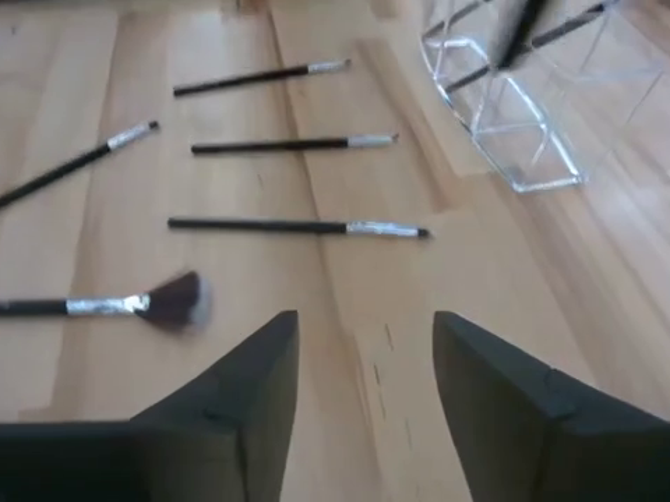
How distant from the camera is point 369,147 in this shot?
0.30 meters

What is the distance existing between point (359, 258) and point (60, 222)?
0.18 meters

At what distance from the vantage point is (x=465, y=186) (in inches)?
11.18

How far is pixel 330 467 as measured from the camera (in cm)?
18.6

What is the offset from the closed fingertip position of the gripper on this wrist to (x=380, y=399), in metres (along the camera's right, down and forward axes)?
(0.012, 0.048, 0.095)

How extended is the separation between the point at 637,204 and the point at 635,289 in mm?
66

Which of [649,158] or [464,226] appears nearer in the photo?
[464,226]

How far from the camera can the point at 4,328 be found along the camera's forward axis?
0.723 feet

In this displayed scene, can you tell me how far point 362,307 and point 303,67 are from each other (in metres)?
0.21

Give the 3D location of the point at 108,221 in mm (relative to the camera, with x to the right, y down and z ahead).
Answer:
(-133, -18, 262)

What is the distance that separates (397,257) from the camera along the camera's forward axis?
0.821 feet

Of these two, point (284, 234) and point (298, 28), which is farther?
point (298, 28)

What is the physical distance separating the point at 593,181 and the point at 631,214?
3.0 centimetres

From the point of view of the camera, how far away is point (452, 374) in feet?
0.30

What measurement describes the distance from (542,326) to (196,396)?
0.676ft

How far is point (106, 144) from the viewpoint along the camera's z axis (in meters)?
0.30

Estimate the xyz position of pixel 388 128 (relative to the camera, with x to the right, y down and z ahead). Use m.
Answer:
(0.037, -0.085, 0.315)

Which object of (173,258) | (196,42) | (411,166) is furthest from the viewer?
(196,42)

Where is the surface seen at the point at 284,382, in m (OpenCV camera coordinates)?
(-0.009, 0.024, 0.083)

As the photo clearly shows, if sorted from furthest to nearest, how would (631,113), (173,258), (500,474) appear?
(631,113) > (173,258) > (500,474)

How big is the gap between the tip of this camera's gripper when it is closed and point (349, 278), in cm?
13.2

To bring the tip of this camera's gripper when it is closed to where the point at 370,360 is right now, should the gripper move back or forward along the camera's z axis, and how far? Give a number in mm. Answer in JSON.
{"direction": "forward", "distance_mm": 105}

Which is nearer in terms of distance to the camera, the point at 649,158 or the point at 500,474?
the point at 500,474

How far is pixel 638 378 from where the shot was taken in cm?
21.2

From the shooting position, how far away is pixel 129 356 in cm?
21.3

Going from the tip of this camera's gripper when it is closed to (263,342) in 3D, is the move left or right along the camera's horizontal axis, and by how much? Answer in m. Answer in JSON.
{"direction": "left", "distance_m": 0.022}

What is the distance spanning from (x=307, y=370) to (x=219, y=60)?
27.0cm
